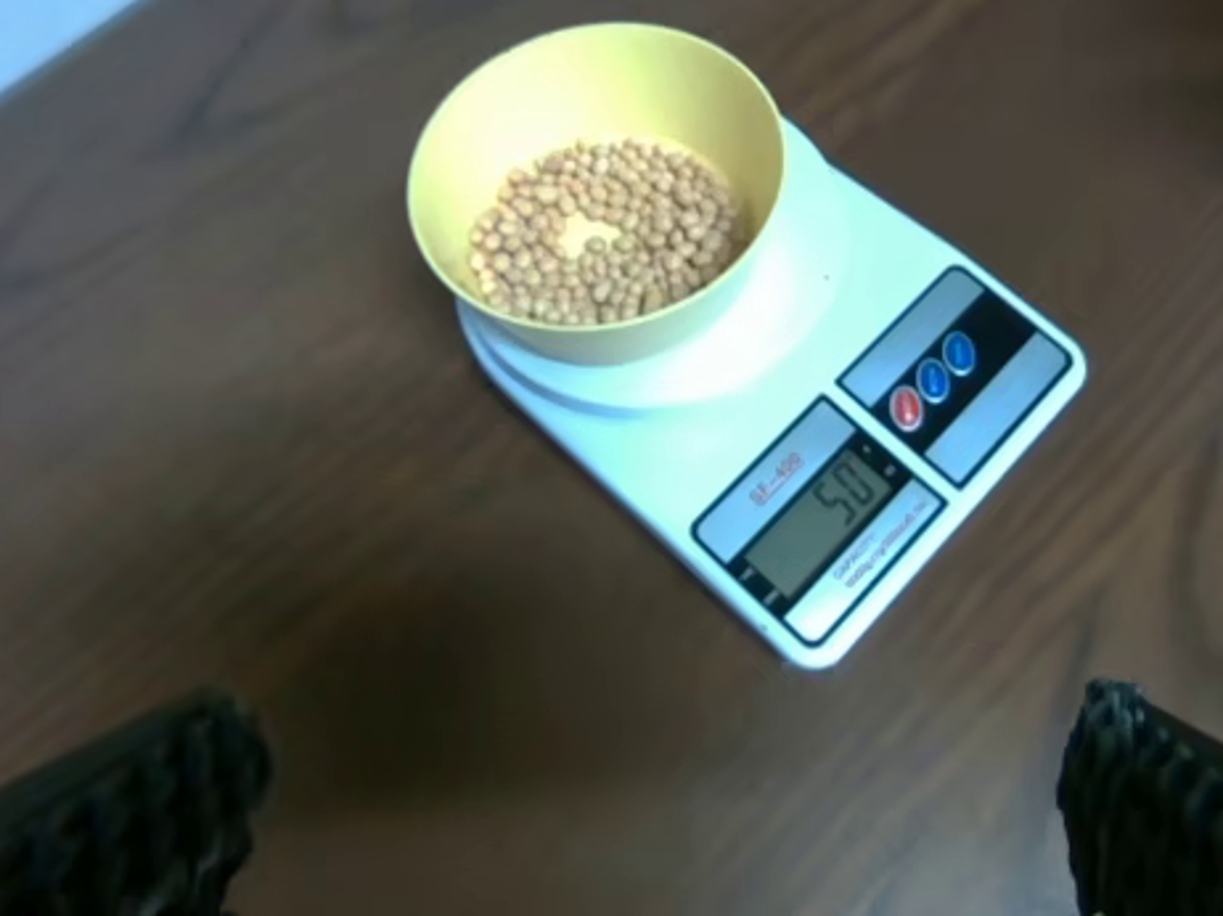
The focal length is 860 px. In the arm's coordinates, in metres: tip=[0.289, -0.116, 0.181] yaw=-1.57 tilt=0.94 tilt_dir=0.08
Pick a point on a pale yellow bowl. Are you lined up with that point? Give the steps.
Pale yellow bowl: at (615, 80)
Going straight down, the gripper lands at: (733, 833)
Gap right in the image: about -0.032 m
Gap up in the image: about 0.243 m
Image right, in the arm's axes = (cos(yaw), sin(yaw)) = (cos(-1.57), sin(-1.57)) = (0.001, -1.000)
Image up, in the arm's axes = (-sin(yaw), cos(yaw)) = (1.000, 0.001)
Move = gap right * image right + gap up * image up = -0.032 * (0.001, -1.000) + 0.243 * (1.000, 0.001) = (0.243, 0.032) m
New position = tip + move = (0.289, -0.116) + (0.243, 0.032) = (0.532, -0.084) m
Length of the move = sqrt(0.243^2 + 0.032^2) = 0.245 m
Lined up (within 0.02 m)? 0.245 >= 0.02, so no
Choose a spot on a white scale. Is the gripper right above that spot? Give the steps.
White scale: at (803, 440)
Going straight down, the gripper lands at: (733, 833)
Gap right in the image: about 0.028 m
Gap up in the image: about 0.120 m
Image right, in the arm's axes = (cos(yaw), sin(yaw)) = (cos(-1.57), sin(-1.57)) = (0.001, -1.000)
Image up, in the arm's axes = (-sin(yaw), cos(yaw)) = (1.000, 0.001)
Move = gap right * image right + gap up * image up = 0.028 * (0.001, -1.000) + 0.120 * (1.000, 0.001) = (0.120, -0.028) m
New position = tip + move = (0.289, -0.116) + (0.120, -0.028) = (0.409, -0.144) m
Length of the move = sqrt(0.120^2 + (-0.028)^2) = 0.123 m
Lined up (within 0.02 m)? 0.123 >= 0.02, so no
